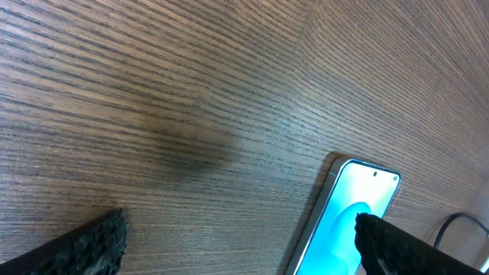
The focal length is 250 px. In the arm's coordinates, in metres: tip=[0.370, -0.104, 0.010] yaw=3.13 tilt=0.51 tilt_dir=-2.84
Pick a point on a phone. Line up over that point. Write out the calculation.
Phone: at (362, 183)
Where the gripper would land: (218, 195)
Gap right in the image ≈ 0.095 m
Gap up in the image ≈ -0.013 m (measured parallel to the ground, though from here the point appears above the landing spot)
Image right, in the arm's axes = (cos(yaw), sin(yaw)) = (cos(3.13), sin(3.13)) = (-1.000, 0.012)
Image up, in the arm's axes = (-sin(yaw), cos(yaw)) = (-0.012, -1.000)
Move = gap right × image right + gap up × image up = 0.095 × (-1.000, 0.012) + (-0.013) × (-0.012, -1.000) = (-0.095, 0.014) m
New position = tip + move = (0.370, -0.104) + (-0.095, 0.014) = (0.275, -0.090) m
Distance to move = √((-0.095)² + 0.014²) = 0.096 m
Lined up already (within 0.02 m)? 0.096 ≥ 0.02, so no
